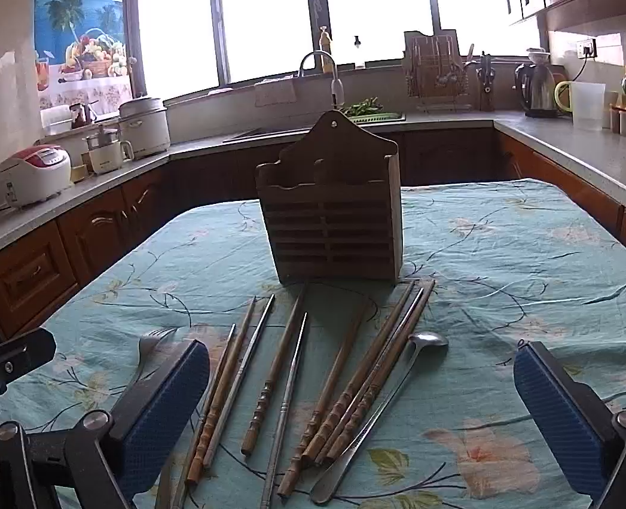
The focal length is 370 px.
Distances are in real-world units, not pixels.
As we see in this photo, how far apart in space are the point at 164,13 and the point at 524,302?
2.483 meters

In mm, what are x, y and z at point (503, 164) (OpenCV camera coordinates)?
(624, -297, 1075)

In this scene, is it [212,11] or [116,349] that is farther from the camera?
[212,11]

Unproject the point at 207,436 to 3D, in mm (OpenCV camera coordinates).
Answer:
(-76, 126, 227)

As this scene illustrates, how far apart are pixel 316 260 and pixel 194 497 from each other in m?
0.266

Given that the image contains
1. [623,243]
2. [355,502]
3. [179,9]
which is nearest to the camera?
[355,502]

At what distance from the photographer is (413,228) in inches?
19.23

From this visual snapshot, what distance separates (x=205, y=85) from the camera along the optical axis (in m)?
2.013

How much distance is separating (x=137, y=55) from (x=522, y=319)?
2.547 m

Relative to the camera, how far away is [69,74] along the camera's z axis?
1495 millimetres

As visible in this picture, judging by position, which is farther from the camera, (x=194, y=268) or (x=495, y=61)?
(x=495, y=61)

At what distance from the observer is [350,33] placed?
170.0cm

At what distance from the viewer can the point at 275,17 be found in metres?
1.749

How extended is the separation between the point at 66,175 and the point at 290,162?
1199 mm

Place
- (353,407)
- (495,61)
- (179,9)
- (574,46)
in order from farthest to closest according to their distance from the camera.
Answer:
(179,9) > (495,61) > (574,46) > (353,407)

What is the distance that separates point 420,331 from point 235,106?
1879 millimetres

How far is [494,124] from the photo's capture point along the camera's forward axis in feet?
3.689

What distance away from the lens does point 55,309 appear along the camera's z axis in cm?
94.3

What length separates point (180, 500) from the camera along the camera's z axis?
18.1 centimetres

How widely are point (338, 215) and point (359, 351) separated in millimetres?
136

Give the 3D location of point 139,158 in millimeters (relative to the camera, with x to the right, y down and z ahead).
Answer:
(-837, -440, 1574)

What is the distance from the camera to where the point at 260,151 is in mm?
1401

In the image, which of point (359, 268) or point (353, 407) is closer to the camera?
point (353, 407)
